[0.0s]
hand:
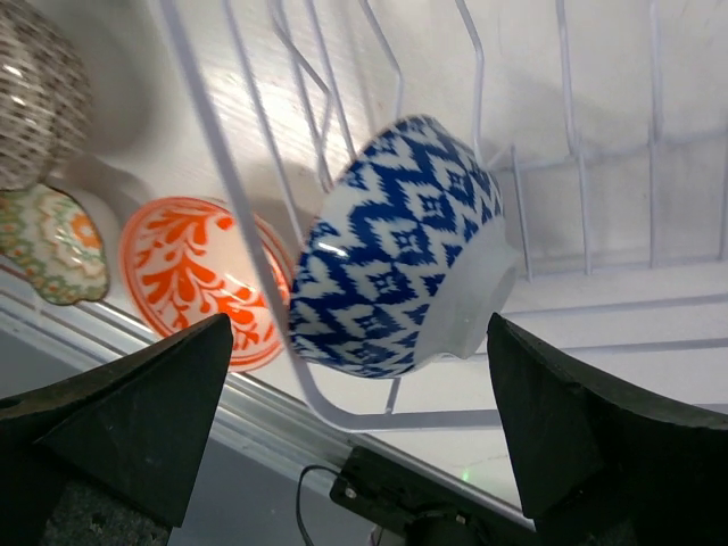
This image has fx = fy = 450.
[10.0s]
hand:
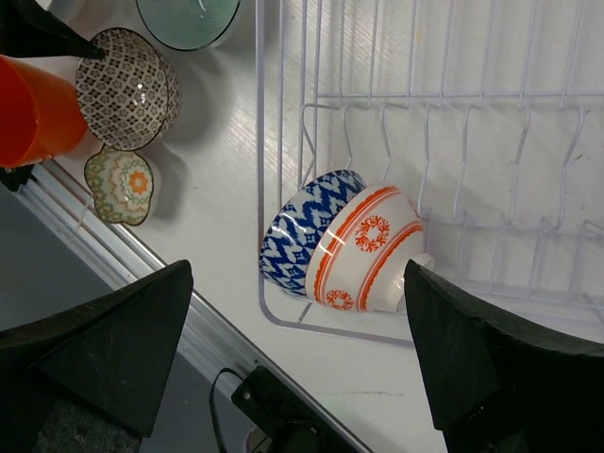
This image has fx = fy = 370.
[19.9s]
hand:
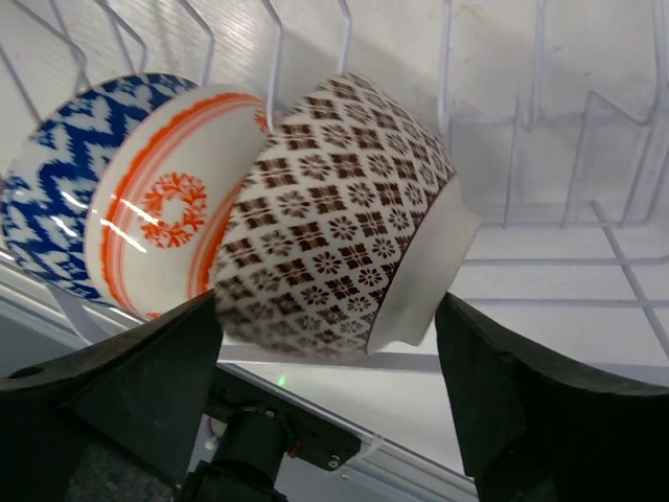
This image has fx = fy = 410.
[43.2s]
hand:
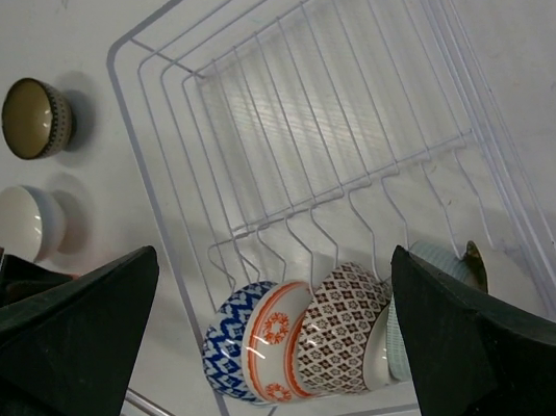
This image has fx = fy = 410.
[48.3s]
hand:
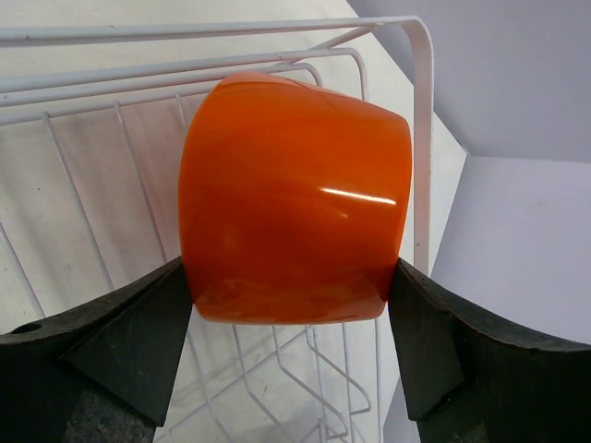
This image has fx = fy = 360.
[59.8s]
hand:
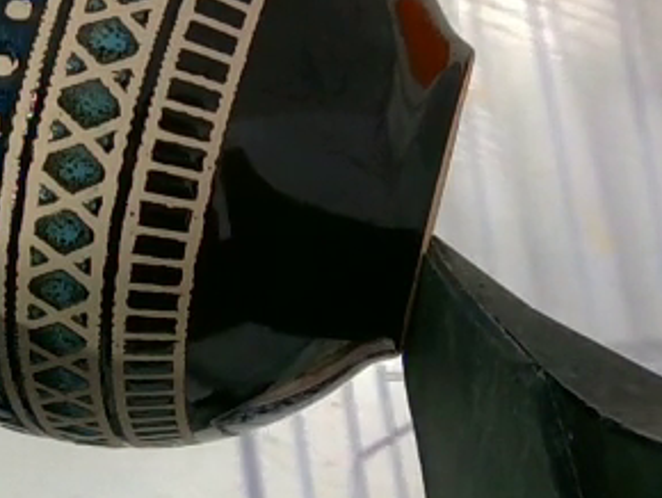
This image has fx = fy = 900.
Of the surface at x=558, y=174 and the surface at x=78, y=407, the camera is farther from the surface at x=558, y=174.
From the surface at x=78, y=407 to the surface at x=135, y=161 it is 0.040 m.
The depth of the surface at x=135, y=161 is 0.108 m.
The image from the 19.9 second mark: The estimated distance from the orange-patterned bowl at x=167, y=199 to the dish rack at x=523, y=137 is 0.184 m.
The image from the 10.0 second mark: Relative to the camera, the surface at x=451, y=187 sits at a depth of 0.346 m.
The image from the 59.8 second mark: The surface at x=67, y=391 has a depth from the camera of 0.124 m.
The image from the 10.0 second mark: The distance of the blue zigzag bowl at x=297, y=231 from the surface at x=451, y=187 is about 0.168 m.
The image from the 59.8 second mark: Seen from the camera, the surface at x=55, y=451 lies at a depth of 0.483 m.
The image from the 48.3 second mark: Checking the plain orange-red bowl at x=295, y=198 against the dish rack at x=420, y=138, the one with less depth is the plain orange-red bowl.
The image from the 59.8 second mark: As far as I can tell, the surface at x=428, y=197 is 0.132 m from the camera.
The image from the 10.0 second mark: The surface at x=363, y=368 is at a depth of 0.417 m.
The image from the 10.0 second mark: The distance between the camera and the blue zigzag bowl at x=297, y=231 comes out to 0.264 m.
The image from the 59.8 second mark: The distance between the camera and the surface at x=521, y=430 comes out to 0.094 m.
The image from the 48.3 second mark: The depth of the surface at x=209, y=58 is 0.198 m.
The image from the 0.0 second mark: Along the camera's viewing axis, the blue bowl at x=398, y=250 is 0.144 m out.
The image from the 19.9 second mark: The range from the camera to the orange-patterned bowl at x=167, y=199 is 0.138 m.
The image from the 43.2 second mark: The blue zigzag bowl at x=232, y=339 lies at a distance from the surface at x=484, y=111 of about 0.305 m.
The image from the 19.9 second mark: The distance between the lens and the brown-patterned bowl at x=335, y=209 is 0.124 m.
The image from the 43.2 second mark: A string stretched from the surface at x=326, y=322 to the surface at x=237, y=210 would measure 0.216 m.
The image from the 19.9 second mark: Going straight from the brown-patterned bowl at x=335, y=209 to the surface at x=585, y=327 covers 0.249 m.
